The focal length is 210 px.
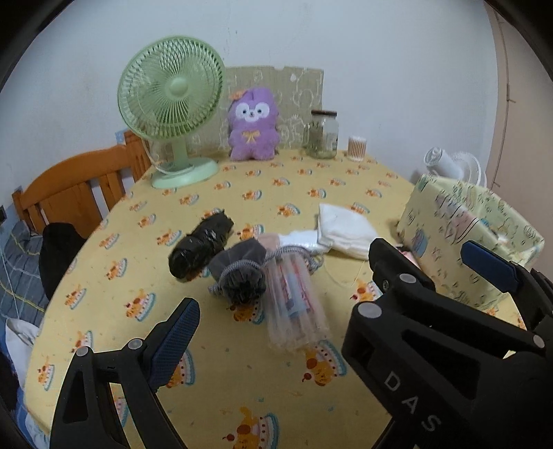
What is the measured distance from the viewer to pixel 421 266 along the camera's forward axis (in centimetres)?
21.1

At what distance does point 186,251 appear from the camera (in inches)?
7.27

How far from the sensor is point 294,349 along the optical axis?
15.4 centimetres

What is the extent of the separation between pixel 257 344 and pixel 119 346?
13.2cm

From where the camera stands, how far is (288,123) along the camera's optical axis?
587 millimetres

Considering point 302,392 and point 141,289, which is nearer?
point 302,392

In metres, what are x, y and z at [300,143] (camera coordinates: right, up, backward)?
(0.070, 0.316, -0.631)

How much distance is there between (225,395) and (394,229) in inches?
11.72

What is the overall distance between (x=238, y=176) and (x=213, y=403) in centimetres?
42.0

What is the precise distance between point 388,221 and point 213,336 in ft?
0.957

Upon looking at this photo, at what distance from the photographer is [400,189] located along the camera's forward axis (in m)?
0.416

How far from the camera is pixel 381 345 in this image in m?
0.046

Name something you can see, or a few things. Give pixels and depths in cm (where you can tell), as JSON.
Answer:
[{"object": "grey drawstring bag", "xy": [241, 273], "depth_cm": 17.1}, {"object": "black roll", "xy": [200, 242], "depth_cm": 20.4}, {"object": "clear pouch", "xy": [293, 304]}]

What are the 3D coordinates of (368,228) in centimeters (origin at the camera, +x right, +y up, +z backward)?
(10.4, 1.6, -23.3)

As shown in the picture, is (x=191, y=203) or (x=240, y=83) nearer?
(x=191, y=203)

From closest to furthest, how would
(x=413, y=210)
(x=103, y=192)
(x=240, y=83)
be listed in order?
(x=413, y=210)
(x=240, y=83)
(x=103, y=192)

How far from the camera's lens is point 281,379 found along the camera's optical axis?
0.133 metres

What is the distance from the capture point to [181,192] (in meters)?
0.390
